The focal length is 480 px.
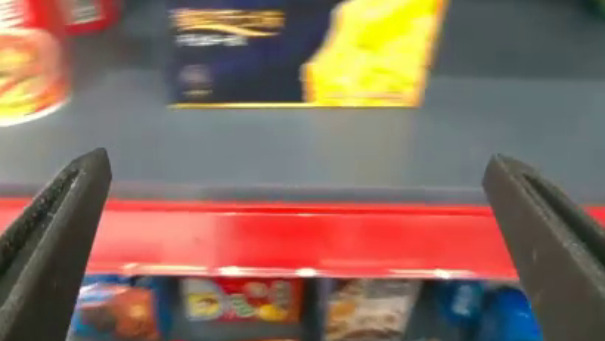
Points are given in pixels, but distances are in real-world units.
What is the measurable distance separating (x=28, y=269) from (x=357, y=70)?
0.243m

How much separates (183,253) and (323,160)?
9.1 centimetres

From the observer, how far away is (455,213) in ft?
0.825

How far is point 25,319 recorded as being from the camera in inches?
2.93

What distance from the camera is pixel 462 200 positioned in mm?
256

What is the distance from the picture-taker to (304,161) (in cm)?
26.7

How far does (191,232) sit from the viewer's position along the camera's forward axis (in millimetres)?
241

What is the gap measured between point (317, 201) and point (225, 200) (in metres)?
0.048

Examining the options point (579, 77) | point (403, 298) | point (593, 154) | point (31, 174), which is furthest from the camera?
point (403, 298)

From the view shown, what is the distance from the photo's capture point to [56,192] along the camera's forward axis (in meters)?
0.101

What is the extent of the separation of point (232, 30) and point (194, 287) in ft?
1.349

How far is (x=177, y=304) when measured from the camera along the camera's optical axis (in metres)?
0.640

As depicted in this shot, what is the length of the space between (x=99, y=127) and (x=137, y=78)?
0.193 feet

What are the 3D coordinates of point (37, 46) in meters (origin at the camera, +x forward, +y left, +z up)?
(0.261, 0.150, 0.070)

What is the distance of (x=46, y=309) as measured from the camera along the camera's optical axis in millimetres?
83

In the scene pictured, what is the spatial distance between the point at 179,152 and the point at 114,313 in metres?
0.403

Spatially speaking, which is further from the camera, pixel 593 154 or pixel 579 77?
pixel 579 77

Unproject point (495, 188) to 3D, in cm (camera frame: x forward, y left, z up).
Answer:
(12.8, -4.9, -0.5)

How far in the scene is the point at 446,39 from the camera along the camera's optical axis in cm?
39.6

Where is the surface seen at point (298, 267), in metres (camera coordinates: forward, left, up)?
(0.253, 0.003, -0.052)

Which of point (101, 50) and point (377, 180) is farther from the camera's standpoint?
point (101, 50)

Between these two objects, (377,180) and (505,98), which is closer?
(377,180)

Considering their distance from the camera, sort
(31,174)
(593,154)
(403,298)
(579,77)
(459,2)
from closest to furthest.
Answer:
(31,174)
(593,154)
(579,77)
(459,2)
(403,298)
